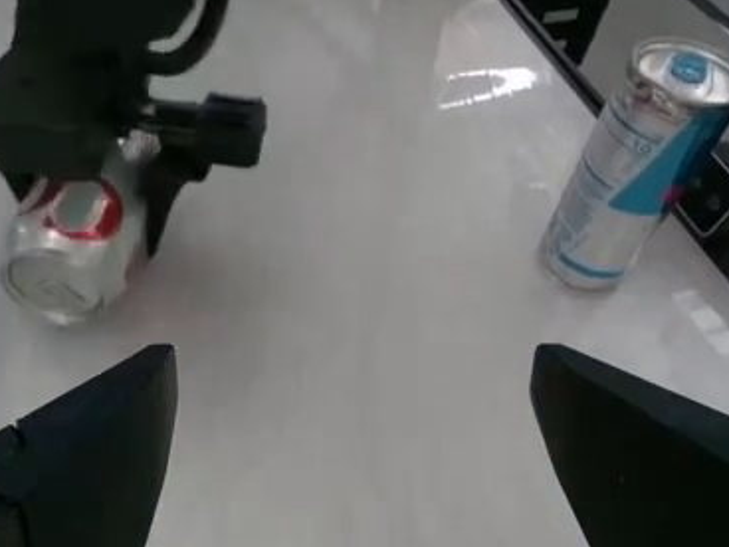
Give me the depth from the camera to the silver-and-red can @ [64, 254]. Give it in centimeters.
It's about 27.2 cm away.
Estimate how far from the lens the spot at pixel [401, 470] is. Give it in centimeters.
It's roughly 31.9 cm from the lens.
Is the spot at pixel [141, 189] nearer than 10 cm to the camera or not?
No.
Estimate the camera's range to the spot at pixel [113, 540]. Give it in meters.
About 0.078 m.
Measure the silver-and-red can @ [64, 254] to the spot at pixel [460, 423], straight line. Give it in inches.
They're about 8.3 in apart.
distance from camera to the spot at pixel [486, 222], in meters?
It's roughly 0.434 m from the lens.
